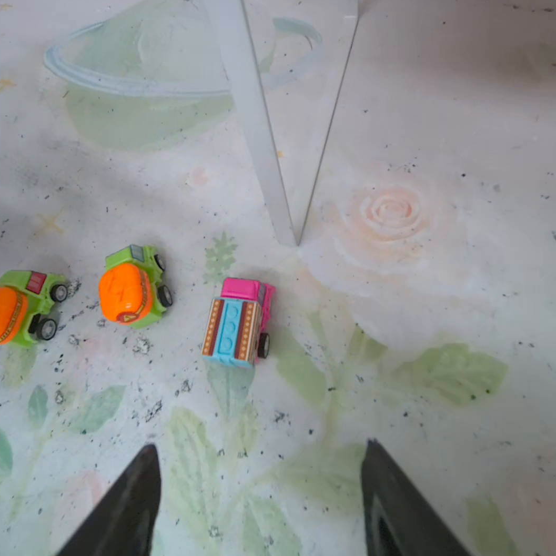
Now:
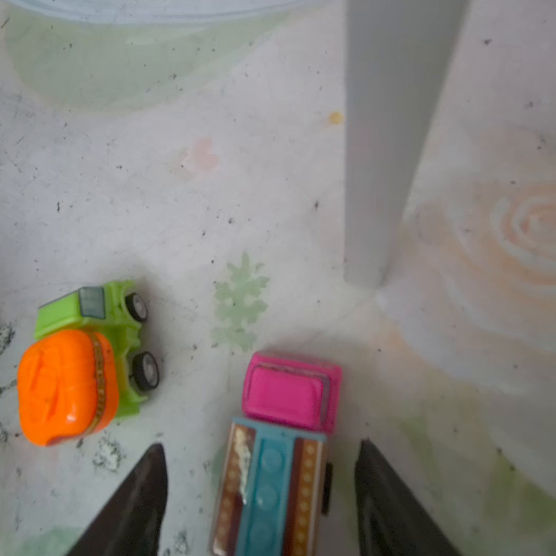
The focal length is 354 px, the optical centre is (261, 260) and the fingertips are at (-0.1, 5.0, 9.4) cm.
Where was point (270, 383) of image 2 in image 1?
[233, 283]
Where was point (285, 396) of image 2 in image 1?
[240, 287]
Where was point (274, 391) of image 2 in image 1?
[234, 286]
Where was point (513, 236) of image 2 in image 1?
[371, 216]
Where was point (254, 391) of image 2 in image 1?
[225, 287]
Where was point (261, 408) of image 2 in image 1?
[228, 292]
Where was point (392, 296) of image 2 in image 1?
[306, 251]
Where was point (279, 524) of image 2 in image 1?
[234, 338]
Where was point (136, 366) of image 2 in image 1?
[160, 292]
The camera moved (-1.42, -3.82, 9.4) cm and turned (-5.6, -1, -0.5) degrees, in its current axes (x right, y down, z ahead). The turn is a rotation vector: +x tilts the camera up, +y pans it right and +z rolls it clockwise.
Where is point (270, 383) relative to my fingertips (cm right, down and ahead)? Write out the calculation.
In image 1: (233, 283)
Lens distortion: small
Corrected for the turn = (233, 283) rotated by (5.6, 1, 0.5) degrees = (239, 248)
Parallax in y = 248 − 383 = -135 px
Pixels from centre = 248 − 260 = -12 px
Depth = (focal length × move down − pixels from centre × move ahead) / parallax = (354 × (-3.82) − (-12) × 9.4) / (-135) = (-1352.28 − (-112.8)) / (-135) = -1239.48 / (-135) = 9.2 cm
Right of the camera ≈ 0.3 cm
Down from the camera ≈ 3.0 cm
Offset = (right, down, depth) − fingertips = (0.3, 3.0, 9.2) − (-0.1, 5.0, 9.4) = (0.4, -2.0, -0.2) cm
Would closing now pinch that exact spot? no
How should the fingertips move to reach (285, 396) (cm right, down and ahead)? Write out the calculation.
In image 1: (240, 287)
Lens distortion: small
Corrected for the turn = (240, 287) rotated by (5.6, 1, 0.5) degrees = (246, 252)
Parallax in y = 252 − 396 = -144 px
Pixels from centre = 252 − 260 = -8 px
Depth = (focal length × move down − pixels from centre × move ahead) / parallax = (354 × (-3.82) − (-8) × 9.4) / (-144) = (-1352.28 − (-75.2)) / (-144) = -1277.08 / (-144) = 8.9 cm
Right of the camera ≈ 0.6 cm
Down from the camera ≈ 3.2 cm
Offset = (right, down, depth) − fingertips = (0.6, 3.2, 8.9) − (-0.1, 5.0, 9.4) = (0.7, -1.8, -0.5) cm
Would closing now pinch that exact spot? no
